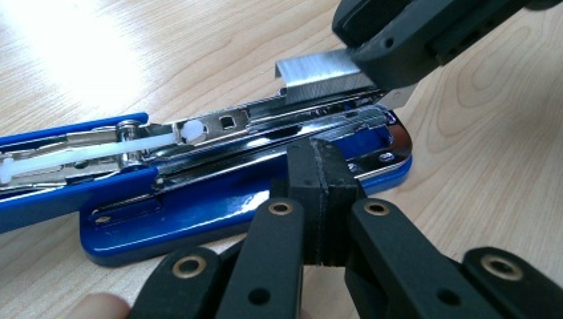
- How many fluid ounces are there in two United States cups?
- There are 16 fluid ounces in two United States cups.
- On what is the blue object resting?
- On a light wooden surface.
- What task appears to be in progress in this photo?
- A gripper appears to be loading staples into an opened stapler.
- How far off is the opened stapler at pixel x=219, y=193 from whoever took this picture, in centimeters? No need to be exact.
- Approximately 11 centimetres.
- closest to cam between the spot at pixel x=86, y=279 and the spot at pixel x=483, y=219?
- The spot at pixel x=86, y=279.
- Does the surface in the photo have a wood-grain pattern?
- Yes, it does.
